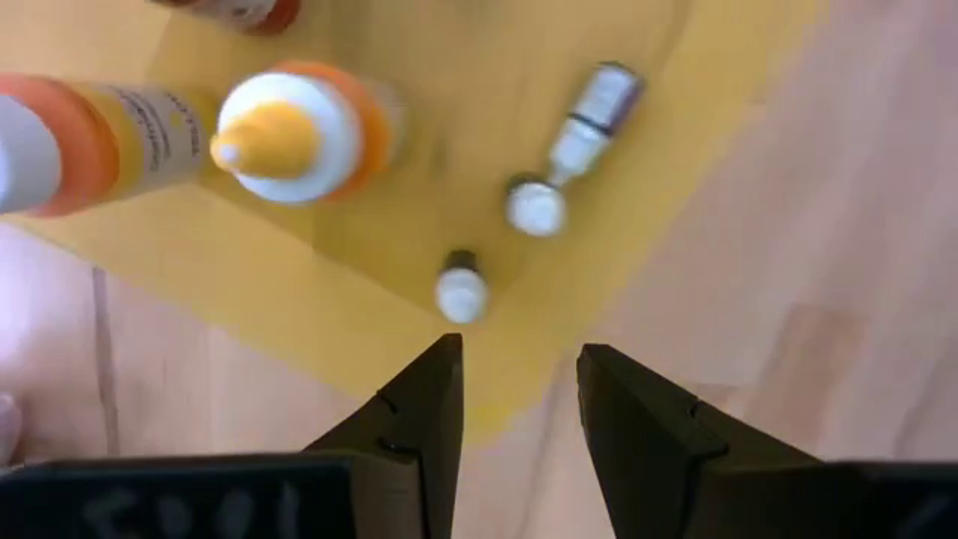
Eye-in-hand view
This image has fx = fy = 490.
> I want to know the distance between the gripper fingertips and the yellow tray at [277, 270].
roughly 143 mm
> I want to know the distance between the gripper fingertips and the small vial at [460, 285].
roughly 69 mm
